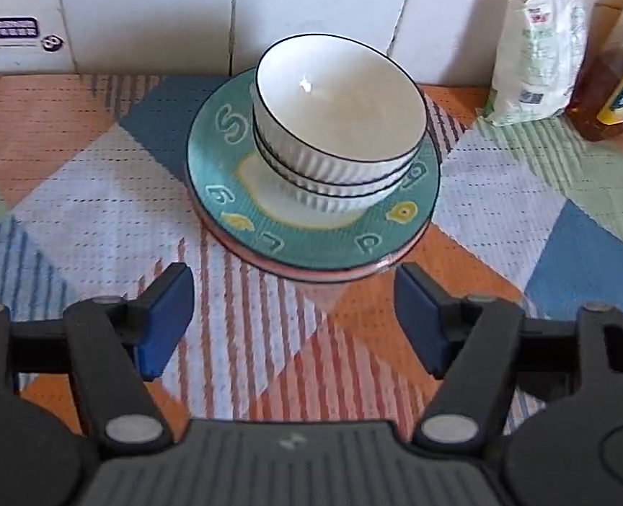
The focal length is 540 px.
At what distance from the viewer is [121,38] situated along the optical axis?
0.432 meters

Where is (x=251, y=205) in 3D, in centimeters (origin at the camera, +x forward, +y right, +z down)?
(41.2, -4.6, -3.6)

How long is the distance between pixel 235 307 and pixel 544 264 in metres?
0.269

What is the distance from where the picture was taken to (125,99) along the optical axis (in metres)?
0.455

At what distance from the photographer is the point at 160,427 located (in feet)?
0.216

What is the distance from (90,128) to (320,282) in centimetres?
24.9

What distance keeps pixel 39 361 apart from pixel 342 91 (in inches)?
12.72

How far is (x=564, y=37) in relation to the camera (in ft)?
1.451

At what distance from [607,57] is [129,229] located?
0.486 meters

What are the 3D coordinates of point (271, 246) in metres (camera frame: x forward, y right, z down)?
(0.384, -0.028, -0.005)

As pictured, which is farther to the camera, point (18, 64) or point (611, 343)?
point (18, 64)

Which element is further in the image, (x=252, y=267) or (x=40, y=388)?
(x=252, y=267)

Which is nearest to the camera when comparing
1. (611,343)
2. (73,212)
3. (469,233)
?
(611,343)

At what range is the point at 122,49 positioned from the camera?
1.455ft

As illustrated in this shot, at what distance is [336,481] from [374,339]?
350 millimetres

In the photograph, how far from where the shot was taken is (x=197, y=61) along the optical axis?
47.1 centimetres

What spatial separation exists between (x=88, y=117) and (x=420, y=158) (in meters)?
0.294

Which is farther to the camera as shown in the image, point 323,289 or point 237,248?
point 323,289

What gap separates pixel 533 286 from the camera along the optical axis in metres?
0.441

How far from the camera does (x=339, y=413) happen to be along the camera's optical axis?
1.227ft

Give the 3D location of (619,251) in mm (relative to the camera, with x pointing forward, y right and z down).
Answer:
(470, 301, 11)

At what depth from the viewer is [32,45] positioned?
0.420 metres

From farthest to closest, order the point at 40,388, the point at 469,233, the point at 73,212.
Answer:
1. the point at 469,233
2. the point at 73,212
3. the point at 40,388
